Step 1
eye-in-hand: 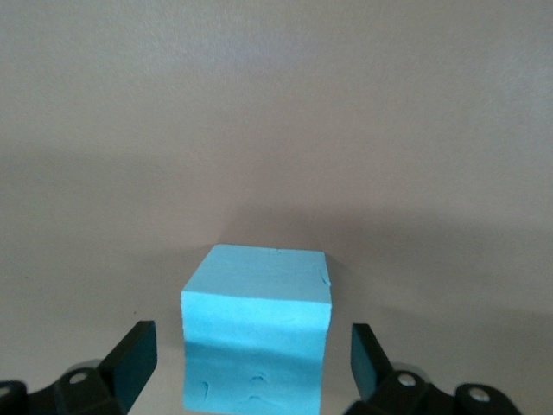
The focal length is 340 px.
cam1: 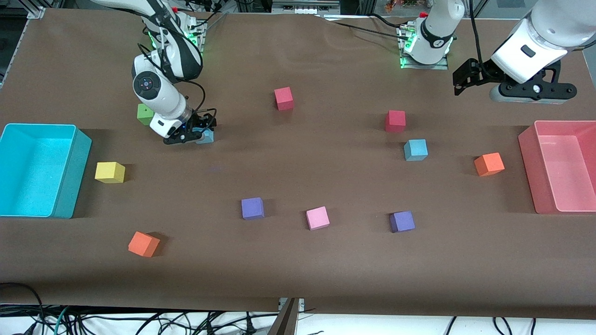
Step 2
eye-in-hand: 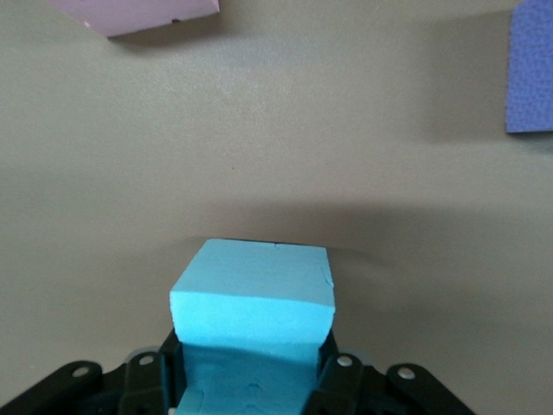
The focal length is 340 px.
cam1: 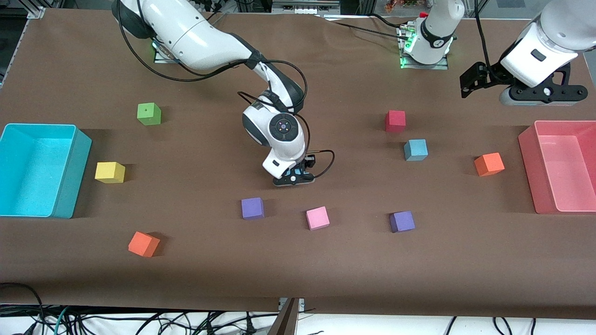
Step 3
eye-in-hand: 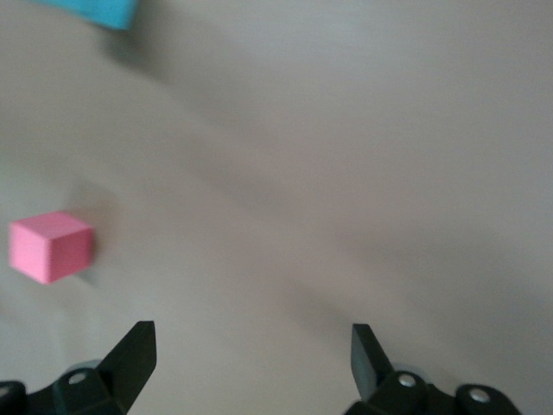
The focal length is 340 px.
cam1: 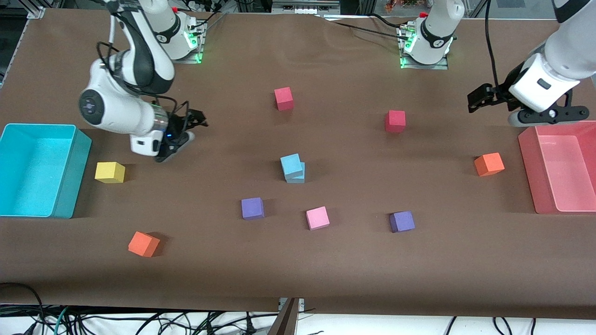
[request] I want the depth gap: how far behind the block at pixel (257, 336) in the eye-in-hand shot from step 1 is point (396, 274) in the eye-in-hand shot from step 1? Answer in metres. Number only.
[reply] 0.053
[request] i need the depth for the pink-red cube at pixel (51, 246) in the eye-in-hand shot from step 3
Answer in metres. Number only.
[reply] 0.379
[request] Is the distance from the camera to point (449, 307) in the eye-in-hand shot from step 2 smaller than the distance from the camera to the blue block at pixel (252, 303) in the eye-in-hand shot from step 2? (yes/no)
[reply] no
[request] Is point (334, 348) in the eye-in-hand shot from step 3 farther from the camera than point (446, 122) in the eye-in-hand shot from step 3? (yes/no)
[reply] yes
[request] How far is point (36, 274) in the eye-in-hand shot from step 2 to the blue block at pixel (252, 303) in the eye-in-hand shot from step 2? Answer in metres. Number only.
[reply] 0.166
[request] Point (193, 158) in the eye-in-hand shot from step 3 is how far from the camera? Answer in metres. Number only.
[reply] 0.347
